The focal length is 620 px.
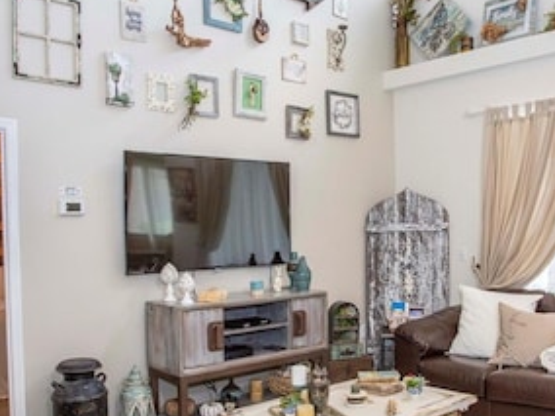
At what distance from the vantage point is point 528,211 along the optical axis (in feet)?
16.3

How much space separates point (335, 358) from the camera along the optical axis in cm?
528

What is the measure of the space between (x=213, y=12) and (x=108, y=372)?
270 cm

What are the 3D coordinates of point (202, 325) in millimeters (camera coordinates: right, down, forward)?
(-495, 791, 4118)

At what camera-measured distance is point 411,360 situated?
4496 millimetres

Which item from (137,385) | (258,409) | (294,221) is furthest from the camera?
(294,221)

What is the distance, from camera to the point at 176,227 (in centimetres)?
446

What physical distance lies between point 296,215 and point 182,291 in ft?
4.47

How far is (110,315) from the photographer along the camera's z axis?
166 inches

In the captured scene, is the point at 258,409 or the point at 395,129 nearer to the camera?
the point at 258,409

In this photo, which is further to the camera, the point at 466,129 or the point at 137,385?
the point at 466,129

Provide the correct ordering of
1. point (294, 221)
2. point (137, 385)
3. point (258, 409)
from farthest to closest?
point (294, 221) → point (137, 385) → point (258, 409)

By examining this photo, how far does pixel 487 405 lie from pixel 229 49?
322 cm

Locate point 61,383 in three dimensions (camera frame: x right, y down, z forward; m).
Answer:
(-1.29, 1.07, 3.75)

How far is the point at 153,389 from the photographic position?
171 inches

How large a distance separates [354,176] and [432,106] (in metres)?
1.00

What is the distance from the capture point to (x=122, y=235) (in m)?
4.28

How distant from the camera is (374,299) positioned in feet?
19.0

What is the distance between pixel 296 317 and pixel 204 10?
237cm

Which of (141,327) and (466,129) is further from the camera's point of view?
(466,129)

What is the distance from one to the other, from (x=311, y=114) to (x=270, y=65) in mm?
552

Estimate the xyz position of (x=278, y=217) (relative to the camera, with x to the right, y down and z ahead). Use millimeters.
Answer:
(18, 90, 5037)

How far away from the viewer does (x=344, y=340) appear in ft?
18.0
